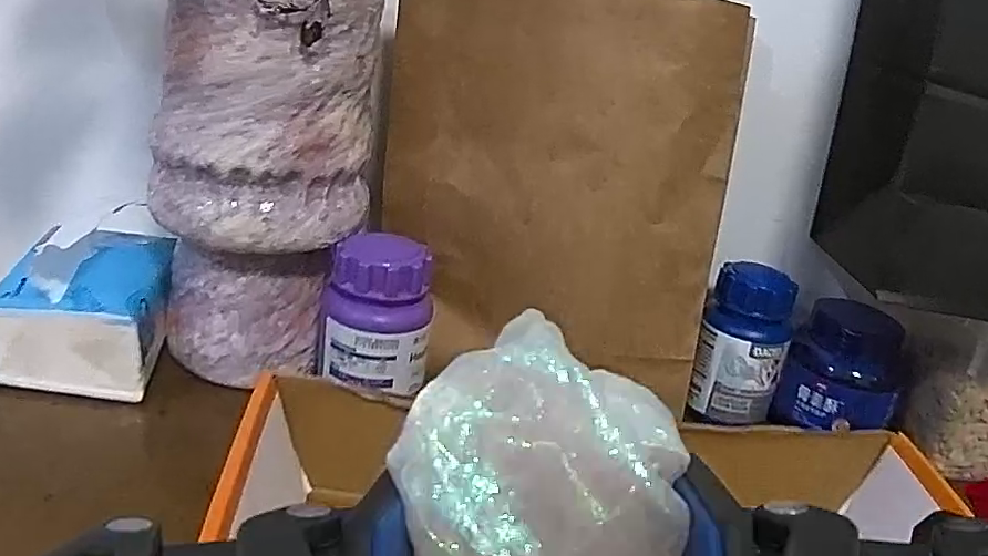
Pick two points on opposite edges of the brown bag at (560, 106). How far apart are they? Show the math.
Real size: about 20.3 cm
Opposite edges: (392, 79), (734, 135)
Size in the image = sqrt((734 - 392)^2 + (135 - 79)^2) = 347 px
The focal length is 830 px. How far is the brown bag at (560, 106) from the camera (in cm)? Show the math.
Depth = focal length * real size / size in the image = 830 * 20.3 / 347 = 48.6 cm
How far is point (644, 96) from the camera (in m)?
0.45
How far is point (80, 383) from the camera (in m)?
0.41
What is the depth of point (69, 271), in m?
0.42
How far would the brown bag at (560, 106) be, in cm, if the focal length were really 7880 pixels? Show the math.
Depth = focal length * real size / size in the image = 7880 * 20.3 / 347 = 461.0 cm
